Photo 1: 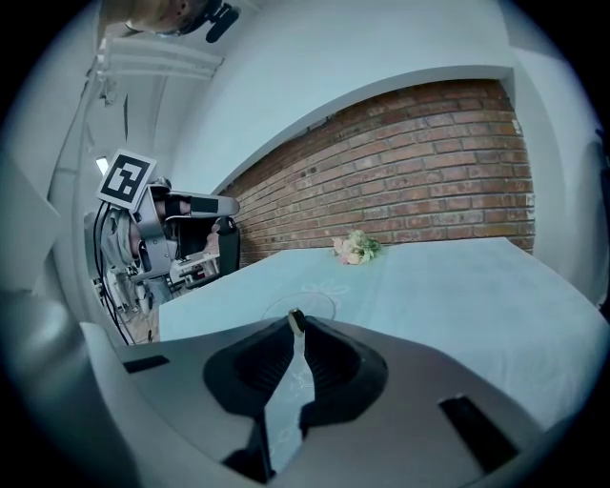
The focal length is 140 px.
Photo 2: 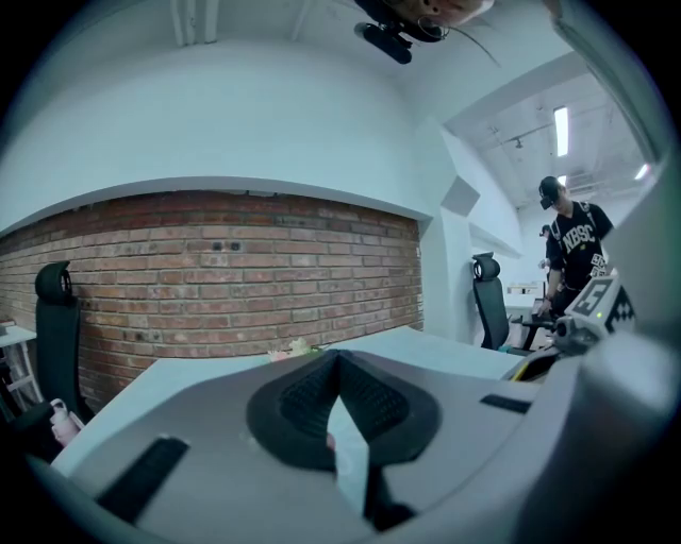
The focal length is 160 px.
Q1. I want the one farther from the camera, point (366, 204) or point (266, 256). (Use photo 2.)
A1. point (366, 204)

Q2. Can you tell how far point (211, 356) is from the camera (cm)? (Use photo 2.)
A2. ~48.4 cm

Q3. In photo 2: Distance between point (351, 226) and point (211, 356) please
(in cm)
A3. ~85.1 cm

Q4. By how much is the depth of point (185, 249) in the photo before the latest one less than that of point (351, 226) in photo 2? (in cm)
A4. 61.7 cm

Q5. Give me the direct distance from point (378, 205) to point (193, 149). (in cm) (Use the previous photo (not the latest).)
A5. ~219.2 cm

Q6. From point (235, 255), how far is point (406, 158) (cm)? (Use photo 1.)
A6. ~126.8 cm

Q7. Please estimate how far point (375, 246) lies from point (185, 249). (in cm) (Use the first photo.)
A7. ~56.4 cm

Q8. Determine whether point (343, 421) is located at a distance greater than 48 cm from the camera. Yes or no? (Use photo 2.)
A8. no

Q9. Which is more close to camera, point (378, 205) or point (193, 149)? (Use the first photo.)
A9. point (378, 205)

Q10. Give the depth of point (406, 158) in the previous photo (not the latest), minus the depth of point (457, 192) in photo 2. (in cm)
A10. -34.3 cm

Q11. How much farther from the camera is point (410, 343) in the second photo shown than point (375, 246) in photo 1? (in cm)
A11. 11.9 cm

